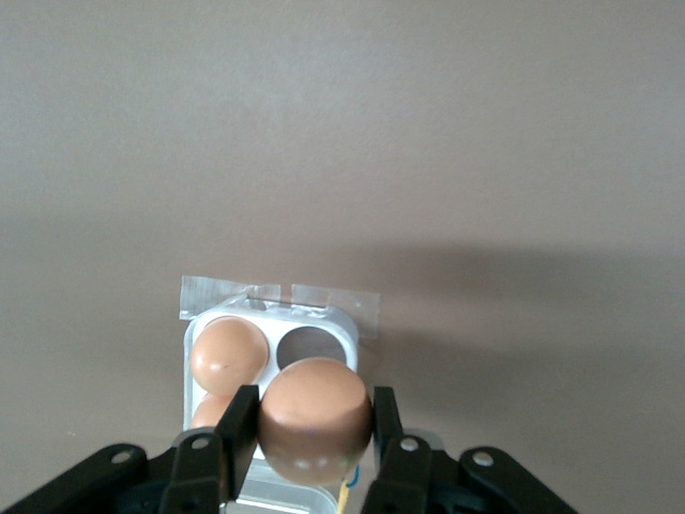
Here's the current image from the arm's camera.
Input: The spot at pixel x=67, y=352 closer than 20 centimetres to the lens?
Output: No
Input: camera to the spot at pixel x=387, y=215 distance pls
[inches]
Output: 10 inches
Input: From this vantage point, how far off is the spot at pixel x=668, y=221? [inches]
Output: 9 inches
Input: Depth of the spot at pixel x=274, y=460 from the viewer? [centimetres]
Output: 14 centimetres
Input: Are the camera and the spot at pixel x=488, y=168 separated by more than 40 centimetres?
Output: No
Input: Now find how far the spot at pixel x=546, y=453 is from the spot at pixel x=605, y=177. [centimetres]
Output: 18 centimetres
